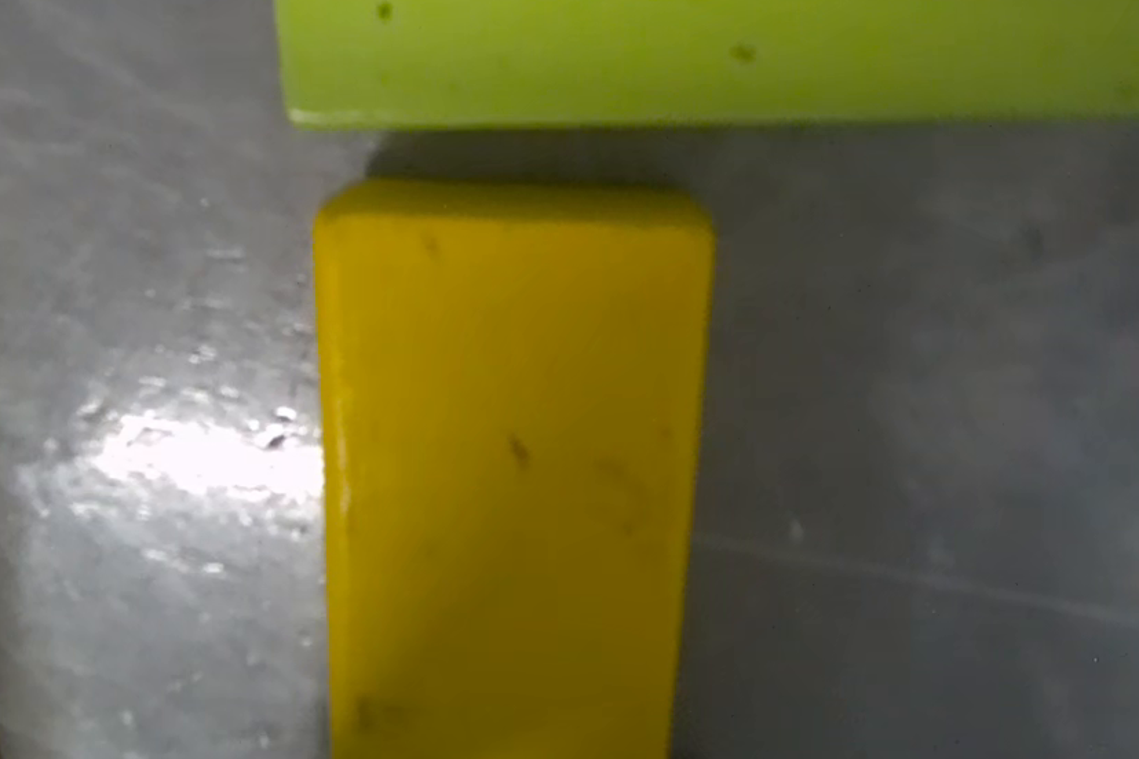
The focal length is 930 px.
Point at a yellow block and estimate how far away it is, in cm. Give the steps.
Position in the image: (514, 588)
Opposite edges: (329, 666), (675, 678)
Size in pixels = √((675 − 329)² + (678 − 666)²) = 346 px
Physical size ≈ 2.9 cm
Depth = focal length × physical size / size in pixels = 930 × 2.9 / 346 = 7.8 cm
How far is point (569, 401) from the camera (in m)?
0.07
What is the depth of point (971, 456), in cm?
8.2
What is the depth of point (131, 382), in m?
0.09
